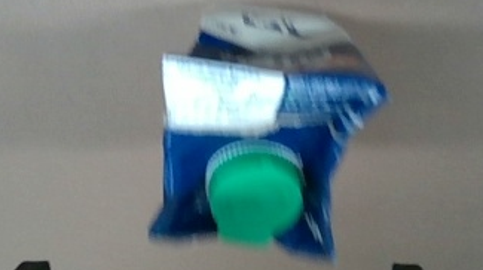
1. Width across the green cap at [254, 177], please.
3.0 cm
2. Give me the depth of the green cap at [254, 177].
17.9 cm
